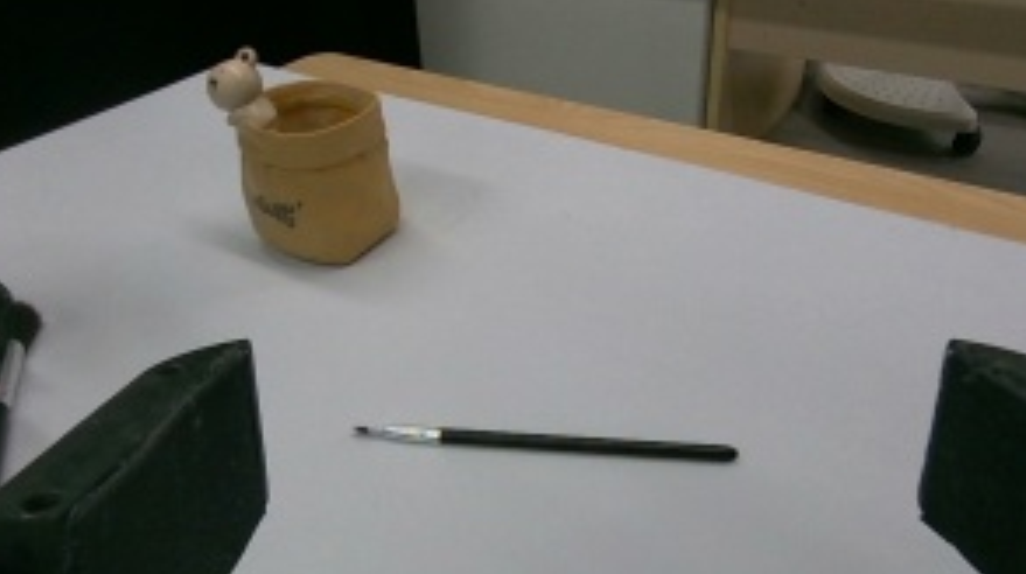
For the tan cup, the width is 7.7 cm.
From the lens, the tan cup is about 37.5 cm away.
